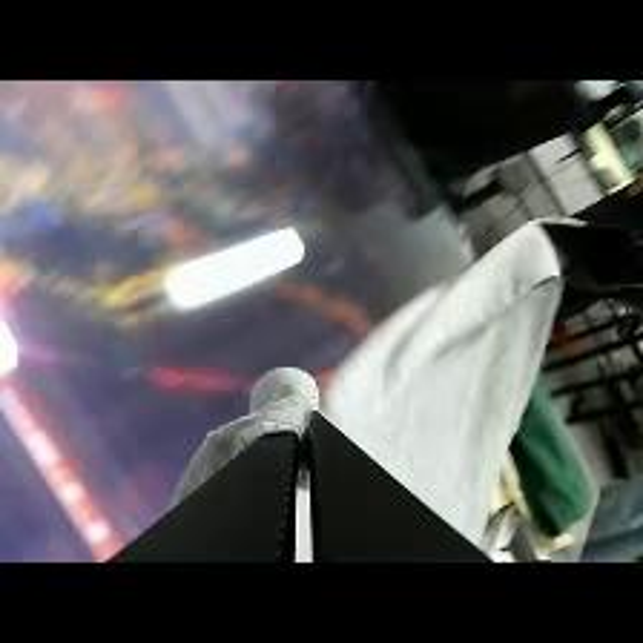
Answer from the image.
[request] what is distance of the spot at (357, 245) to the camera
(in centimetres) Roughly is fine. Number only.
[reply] 93
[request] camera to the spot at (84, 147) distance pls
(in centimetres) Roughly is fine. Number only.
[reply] 63
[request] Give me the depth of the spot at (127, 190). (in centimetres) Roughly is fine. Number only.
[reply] 64
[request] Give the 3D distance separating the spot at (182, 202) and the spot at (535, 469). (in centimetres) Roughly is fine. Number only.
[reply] 60
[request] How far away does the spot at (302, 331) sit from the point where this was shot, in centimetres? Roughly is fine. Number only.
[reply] 77
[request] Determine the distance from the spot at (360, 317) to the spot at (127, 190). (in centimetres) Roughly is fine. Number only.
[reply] 34
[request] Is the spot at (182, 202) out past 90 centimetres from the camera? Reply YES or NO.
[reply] NO.
